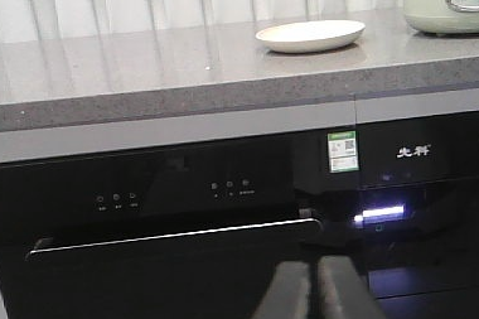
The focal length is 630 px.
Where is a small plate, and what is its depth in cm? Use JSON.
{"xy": [281, 39], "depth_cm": 104.9}
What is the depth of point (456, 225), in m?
1.04
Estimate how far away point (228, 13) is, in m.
1.50
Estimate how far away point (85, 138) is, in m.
0.93
